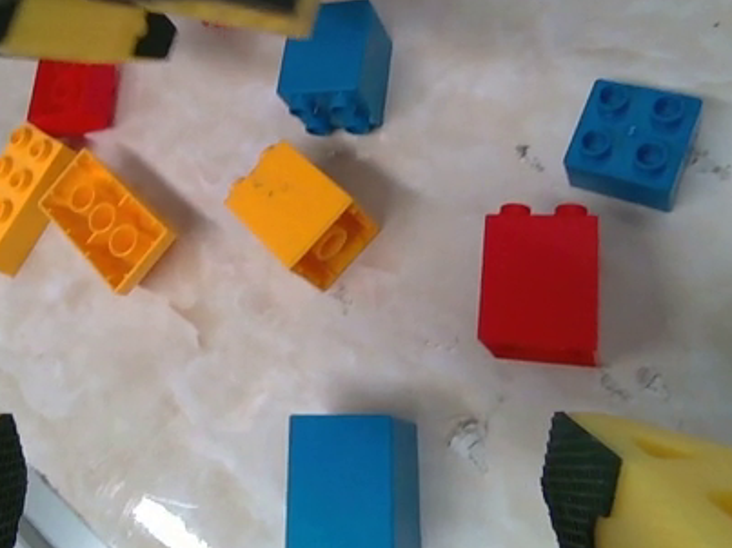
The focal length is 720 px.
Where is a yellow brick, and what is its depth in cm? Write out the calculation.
Pixel: (287, 200)
Edges: (252, 172), (351, 261)
Apparent size = √((351 − 252)² + (261 − 172)²) = 133 px
Actual size ≈ 4.8 cm
Distance from the camera = focal length × actual size / apparent size = 720 × 4.8 / 133 = 26.0 cm
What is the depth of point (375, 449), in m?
0.201
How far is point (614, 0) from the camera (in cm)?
25.6
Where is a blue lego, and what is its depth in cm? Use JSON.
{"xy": [351, 490], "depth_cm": 20.0}
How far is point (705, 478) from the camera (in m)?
0.071
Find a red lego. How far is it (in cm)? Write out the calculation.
Pixel: (542, 258)
Edges: (482, 284), (598, 284)
Apparent size = 598 − 482 = 116 px
Actual size ≈ 3.1 cm
Distance from the camera = focal length × actual size / apparent size = 720 × 3.1 / 116 = 19.2 cm
